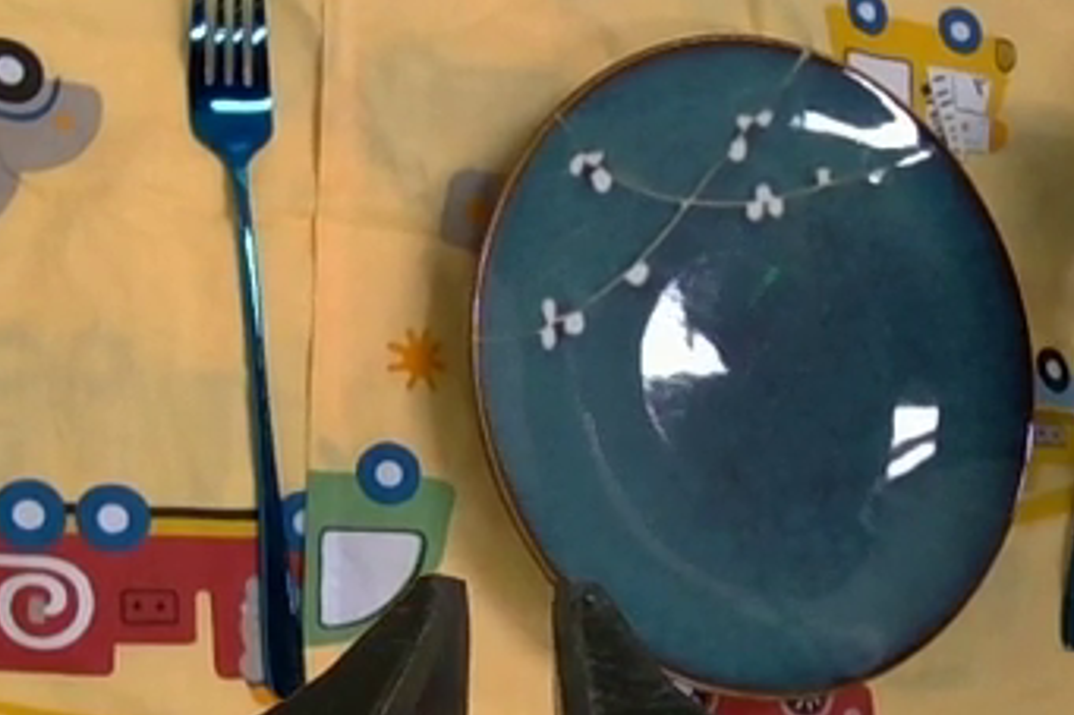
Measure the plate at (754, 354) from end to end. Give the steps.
Actual size ≈ 21.2 cm
Opposite edges: (752, 39), (752, 691)
Size in the image = 691 − 39 = 652 px
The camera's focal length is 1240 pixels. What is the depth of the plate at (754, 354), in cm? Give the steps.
Distance = focal length × actual size / size in the image = 1240 × 21.2 / 652 = 40.3 cm
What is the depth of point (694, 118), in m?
0.401
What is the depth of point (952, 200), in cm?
43.6
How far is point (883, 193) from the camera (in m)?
0.432
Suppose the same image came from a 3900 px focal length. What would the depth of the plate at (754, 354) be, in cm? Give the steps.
Distance = focal length × actual size / size in the image = 3900 × 21.2 / 652 = 126.8 cm
